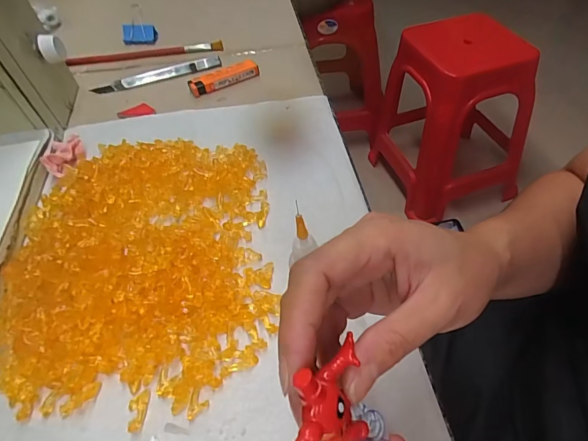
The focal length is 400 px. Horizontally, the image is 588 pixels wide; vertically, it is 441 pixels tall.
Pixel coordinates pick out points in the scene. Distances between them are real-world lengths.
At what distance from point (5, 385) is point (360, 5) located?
1.170 meters

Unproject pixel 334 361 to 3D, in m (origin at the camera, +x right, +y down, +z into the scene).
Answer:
(0.015, 0.050, 0.140)

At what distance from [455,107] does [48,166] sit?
0.847m

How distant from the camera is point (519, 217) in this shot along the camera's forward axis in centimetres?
23.5

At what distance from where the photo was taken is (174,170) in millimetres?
372

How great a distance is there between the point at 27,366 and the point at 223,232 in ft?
0.472

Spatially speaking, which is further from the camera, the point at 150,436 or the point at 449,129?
the point at 449,129

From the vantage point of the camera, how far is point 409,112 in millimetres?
1326

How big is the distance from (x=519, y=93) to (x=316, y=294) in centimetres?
103.9

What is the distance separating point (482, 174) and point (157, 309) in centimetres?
107.8

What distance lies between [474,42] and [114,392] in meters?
1.038

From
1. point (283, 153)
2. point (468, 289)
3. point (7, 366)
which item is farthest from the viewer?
point (283, 153)

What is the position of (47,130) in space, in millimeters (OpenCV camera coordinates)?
(-228, -85, 411)

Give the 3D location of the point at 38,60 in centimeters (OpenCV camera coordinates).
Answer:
(-24.4, -15.5, 42.3)

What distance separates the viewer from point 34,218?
35.3cm

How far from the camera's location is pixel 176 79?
18.88 inches

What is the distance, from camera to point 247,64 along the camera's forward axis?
473 mm

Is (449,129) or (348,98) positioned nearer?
(449,129)

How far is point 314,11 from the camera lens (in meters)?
1.094

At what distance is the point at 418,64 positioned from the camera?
3.230ft

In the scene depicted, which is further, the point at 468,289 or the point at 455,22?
the point at 455,22

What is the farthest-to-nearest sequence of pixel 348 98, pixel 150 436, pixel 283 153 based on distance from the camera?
pixel 348 98 → pixel 283 153 → pixel 150 436

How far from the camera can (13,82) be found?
14.94 inches
